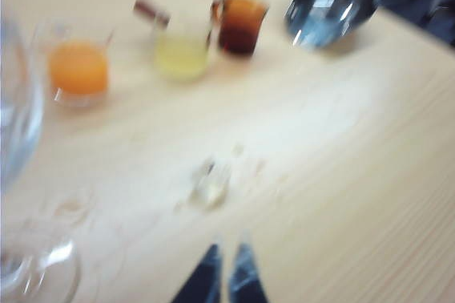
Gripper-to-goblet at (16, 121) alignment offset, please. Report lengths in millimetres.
75 mm to the left and 17 mm up
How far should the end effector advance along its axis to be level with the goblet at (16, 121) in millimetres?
42 mm
